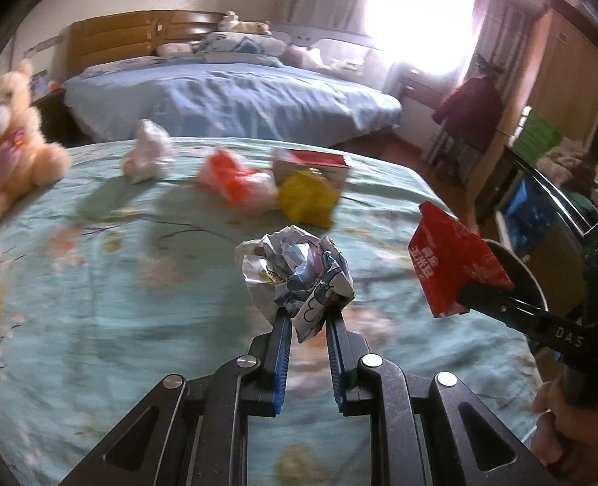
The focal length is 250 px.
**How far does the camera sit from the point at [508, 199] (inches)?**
about 36.1 inches

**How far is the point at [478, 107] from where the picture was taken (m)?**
about 1.404 meters

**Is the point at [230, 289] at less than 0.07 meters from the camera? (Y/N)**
N

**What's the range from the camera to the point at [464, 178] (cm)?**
about 200.1 centimeters

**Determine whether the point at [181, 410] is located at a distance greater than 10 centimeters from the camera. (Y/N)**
N

